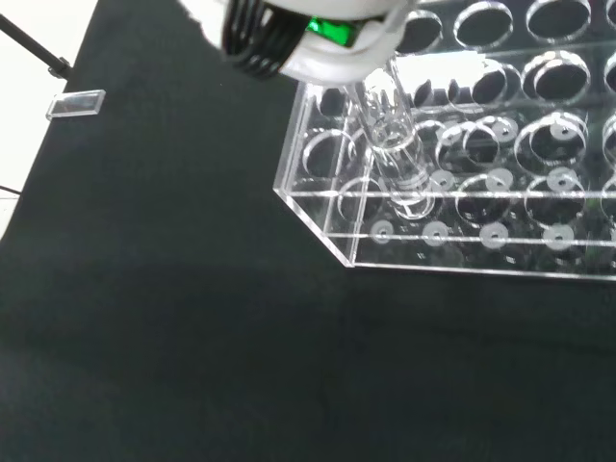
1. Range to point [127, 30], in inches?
16.1 in
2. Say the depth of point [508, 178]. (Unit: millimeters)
250 mm
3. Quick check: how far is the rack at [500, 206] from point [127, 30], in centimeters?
29.2 cm
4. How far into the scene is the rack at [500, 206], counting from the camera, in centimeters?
24.6 cm
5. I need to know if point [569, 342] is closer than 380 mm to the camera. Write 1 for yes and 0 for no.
1
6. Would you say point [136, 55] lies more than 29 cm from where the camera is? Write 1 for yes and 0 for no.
1
